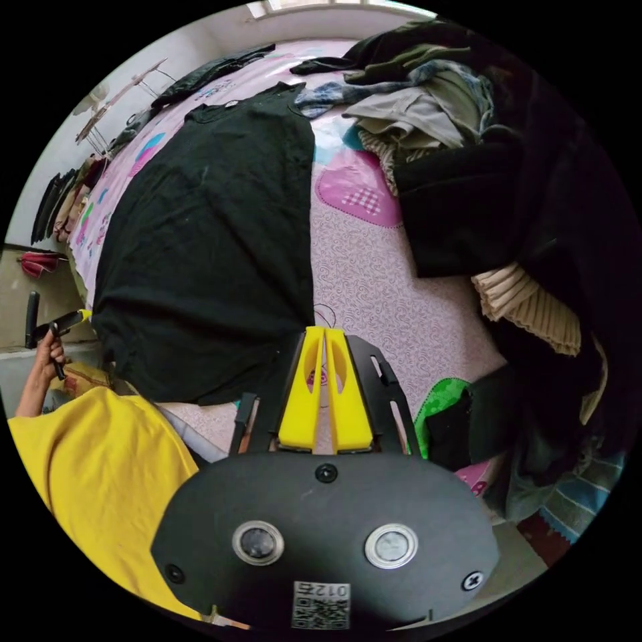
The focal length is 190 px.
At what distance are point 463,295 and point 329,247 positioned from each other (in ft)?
0.728

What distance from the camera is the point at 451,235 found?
20.4 cm

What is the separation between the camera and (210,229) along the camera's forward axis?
0.879ft

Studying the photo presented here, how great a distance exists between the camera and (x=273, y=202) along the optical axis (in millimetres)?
258

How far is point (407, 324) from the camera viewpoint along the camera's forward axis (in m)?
0.253

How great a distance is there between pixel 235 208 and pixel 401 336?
13.14 inches

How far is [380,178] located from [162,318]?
46.0 cm

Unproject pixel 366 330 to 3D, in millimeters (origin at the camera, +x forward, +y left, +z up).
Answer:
(257, -61, -3)

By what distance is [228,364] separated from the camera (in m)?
0.262

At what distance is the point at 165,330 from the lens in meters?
0.268

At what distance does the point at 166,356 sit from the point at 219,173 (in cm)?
36.7

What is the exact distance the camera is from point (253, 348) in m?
0.260

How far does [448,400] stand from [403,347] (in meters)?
0.123

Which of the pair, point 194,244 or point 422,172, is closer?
point 422,172

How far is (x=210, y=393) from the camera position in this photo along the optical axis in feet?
0.859

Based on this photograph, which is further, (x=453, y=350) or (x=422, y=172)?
(x=453, y=350)

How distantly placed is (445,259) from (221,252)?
33.8 centimetres

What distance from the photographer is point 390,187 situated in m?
0.245

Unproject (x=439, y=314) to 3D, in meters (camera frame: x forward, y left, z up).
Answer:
(0.249, -0.174, 0.019)

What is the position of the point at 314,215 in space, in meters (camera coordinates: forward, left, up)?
(0.261, 0.013, 0.174)
